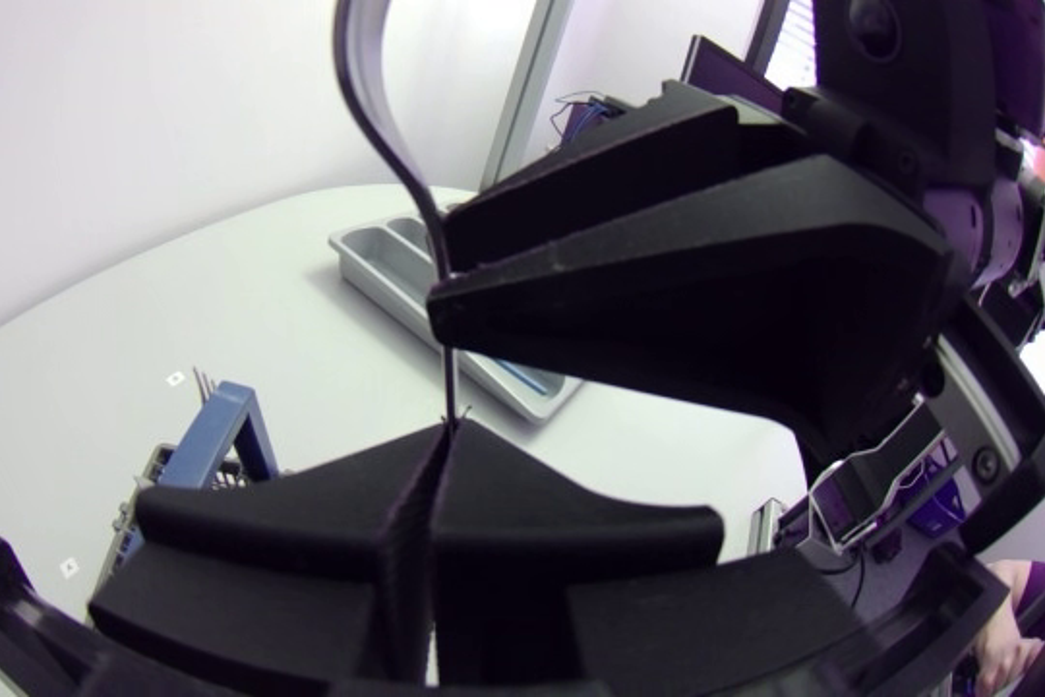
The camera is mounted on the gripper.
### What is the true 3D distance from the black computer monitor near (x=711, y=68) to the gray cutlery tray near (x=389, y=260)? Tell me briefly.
roughly 101.4 centimetres

